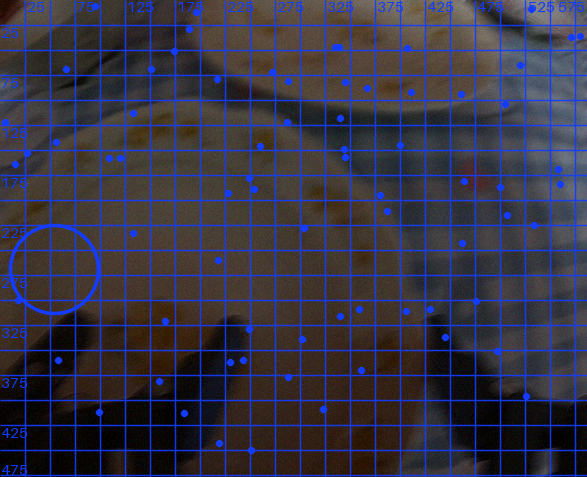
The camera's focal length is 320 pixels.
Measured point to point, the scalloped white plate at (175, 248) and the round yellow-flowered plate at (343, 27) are 0.19 m apart.
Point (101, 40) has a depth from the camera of 0.16 m.
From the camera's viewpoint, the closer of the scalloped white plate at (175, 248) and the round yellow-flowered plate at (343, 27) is the scalloped white plate.
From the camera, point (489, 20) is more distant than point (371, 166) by 0.06 m.
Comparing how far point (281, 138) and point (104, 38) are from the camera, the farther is point (104, 38).
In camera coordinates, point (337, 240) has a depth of 0.12 m.
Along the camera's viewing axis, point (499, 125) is 0.18 m out.
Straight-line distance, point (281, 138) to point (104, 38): 0.16 m.
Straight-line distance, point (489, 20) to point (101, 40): 0.34 m.
